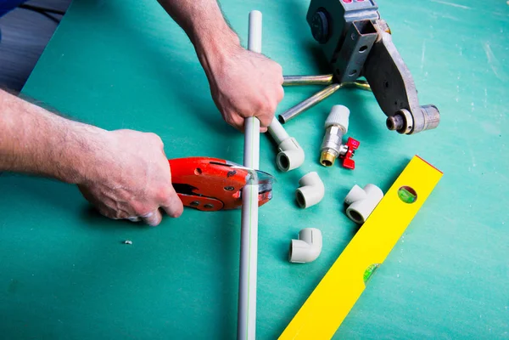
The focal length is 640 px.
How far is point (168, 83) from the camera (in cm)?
96.3
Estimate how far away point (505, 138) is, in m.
0.99
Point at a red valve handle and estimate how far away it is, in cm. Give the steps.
Position in the image: (350, 153)
Edges: (347, 168), (352, 138)
Size in pixels = √((352 - 347)² + (168 - 138)²) = 30 px
Real size ≈ 4.4 cm
Depth = focal length · real size / size in pixels = 640 · 4.4 / 30 = 93.9 cm
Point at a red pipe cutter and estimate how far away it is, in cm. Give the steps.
Position in the image: (216, 183)
Edges: (171, 178), (271, 189)
Size in pixels = √((271 - 171)² + (189 - 178)²) = 101 px
Real size ≈ 12.7 cm
Depth = focal length · real size / size in pixels = 640 · 12.7 / 101 = 80.5 cm
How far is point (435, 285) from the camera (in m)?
0.85
